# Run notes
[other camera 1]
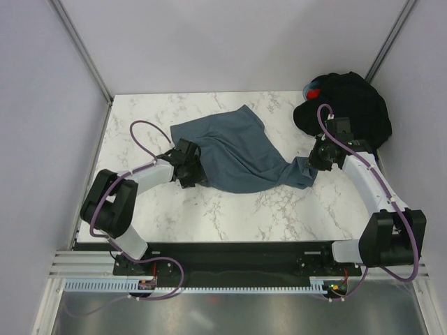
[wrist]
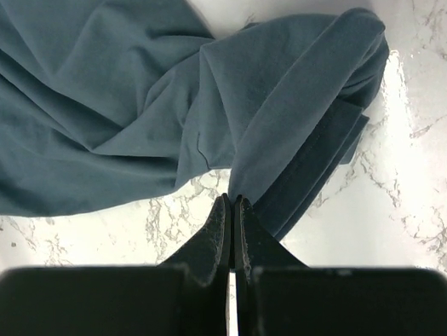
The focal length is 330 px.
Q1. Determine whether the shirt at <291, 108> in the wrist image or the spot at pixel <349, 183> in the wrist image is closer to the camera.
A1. shirt at <291, 108> in the wrist image

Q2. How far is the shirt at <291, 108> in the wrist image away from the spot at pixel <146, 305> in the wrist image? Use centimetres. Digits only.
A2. 13.9

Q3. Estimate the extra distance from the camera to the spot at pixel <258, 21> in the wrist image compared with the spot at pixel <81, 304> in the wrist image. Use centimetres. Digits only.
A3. 19.6

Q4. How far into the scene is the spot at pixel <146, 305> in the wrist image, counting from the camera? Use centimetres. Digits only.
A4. 3.2

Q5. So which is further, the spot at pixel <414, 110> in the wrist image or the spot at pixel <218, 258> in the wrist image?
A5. spot at pixel <414, 110> in the wrist image

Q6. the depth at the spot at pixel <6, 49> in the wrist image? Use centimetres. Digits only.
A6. 29.4

